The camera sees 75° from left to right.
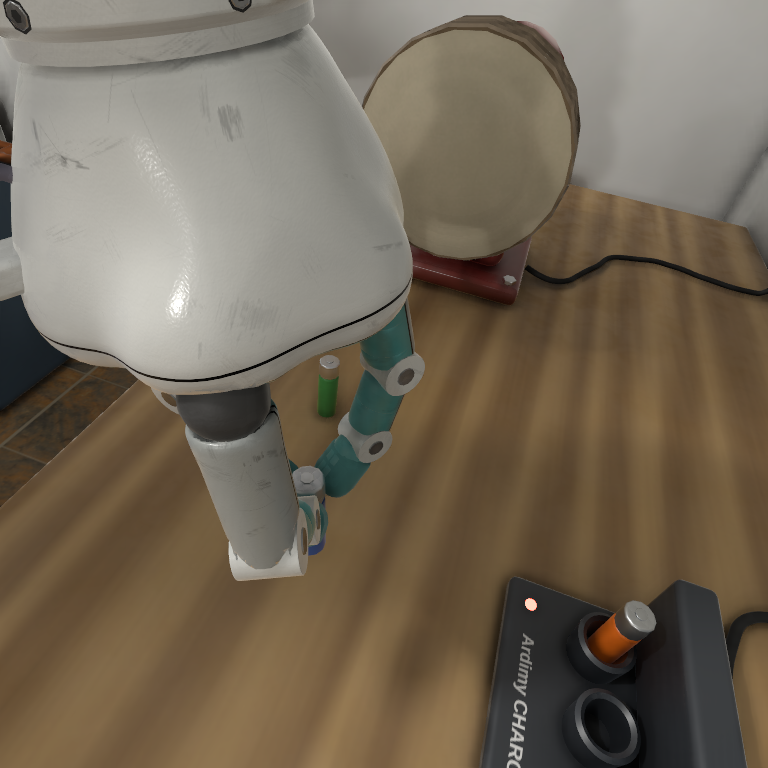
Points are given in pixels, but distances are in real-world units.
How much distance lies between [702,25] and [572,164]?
0.631 meters

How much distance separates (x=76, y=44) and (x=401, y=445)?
30.1 centimetres

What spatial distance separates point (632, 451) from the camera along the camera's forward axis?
1.236ft

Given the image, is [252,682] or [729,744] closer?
[729,744]

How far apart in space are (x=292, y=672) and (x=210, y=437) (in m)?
0.189

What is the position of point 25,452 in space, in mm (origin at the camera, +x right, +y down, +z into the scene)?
(-946, 181, 1325)

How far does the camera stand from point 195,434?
4.20 inches

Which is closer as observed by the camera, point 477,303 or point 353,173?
point 353,173

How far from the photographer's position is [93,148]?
0.261 ft

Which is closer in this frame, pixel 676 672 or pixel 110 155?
pixel 110 155

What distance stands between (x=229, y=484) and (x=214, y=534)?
0.200m

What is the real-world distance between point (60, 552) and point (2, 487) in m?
1.255

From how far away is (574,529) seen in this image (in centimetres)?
32.0

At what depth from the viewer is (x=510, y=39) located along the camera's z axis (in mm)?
276

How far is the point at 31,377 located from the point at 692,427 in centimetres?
165.1

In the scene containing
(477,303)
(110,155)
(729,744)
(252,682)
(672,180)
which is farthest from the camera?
(672,180)

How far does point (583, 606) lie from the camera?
0.271 meters

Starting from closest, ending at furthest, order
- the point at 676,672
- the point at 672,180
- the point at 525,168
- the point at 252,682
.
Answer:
the point at 676,672 → the point at 252,682 → the point at 525,168 → the point at 672,180

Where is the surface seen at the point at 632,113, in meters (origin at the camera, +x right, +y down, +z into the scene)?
(0.391, -0.425, 0.790)

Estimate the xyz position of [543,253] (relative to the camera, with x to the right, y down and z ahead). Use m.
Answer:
(0.189, -0.154, 0.595)

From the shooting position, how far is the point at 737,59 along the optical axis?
711mm

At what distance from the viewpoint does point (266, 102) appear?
82 mm

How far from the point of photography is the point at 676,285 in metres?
0.578
